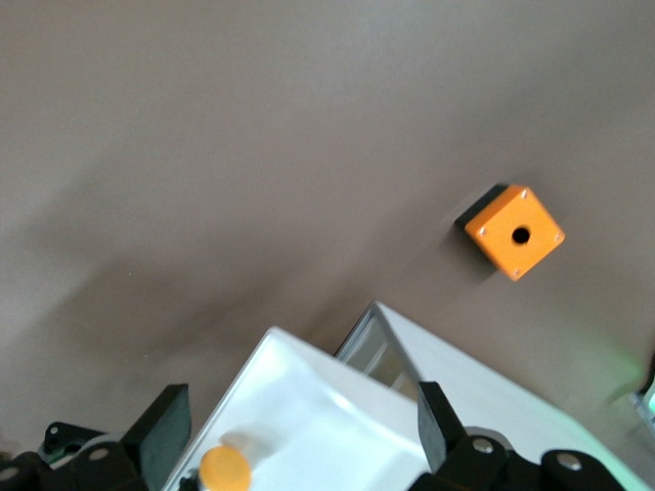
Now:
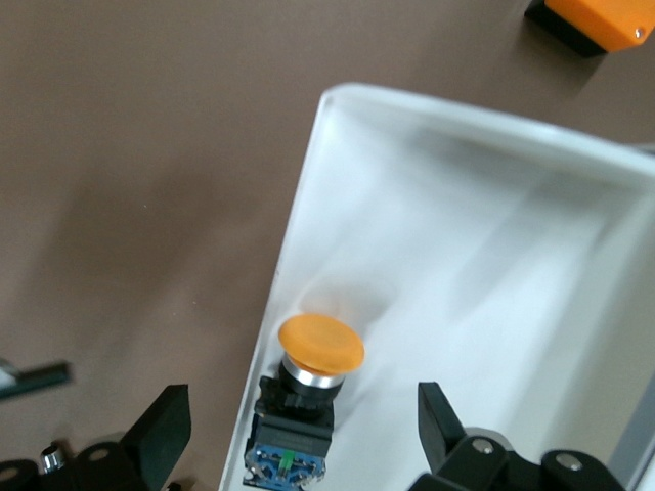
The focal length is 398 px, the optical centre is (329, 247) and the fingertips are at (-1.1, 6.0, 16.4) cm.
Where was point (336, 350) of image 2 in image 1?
[231, 483]
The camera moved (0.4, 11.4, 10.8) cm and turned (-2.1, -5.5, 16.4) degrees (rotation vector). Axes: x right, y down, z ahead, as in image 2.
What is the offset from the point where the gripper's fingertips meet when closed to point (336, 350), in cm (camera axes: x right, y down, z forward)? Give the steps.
Match in image 1: (231, 483)
Lens distortion: small
With the camera's turn undone = (231, 483) rotated by (2.1, 5.5, -16.4) degrees = (338, 474)
Shift in y = 474 − 350 = 124 px
Pixels from centre = 474 − 247 = 227 px
Depth = (focal length × move down − pixels from centre × move ahead) ÷ shift = (398 × 11.4 − 227 × 10.8) ÷ 124 = (4537.2 − 2451.6) ÷ 124 = 2085.6 ÷ 124 = 16.8 cm
Right of the camera = (x − centre x) × depth ÷ focal length = (336 − 329) × 16.8 ÷ 398 = 0.3 cm
Down from the camera = (y − centre y) × depth ÷ focal length = (350 − 247) × 16.8 ÷ 398 = 4.3 cm
From the fingertips = (right, down, depth) − fingertips = (0.3, 4.3, 16.8) − (-1.1, 6.0, 16.4) = (1.4, -1.7, 0.4) cm
Between the fingers? maybe
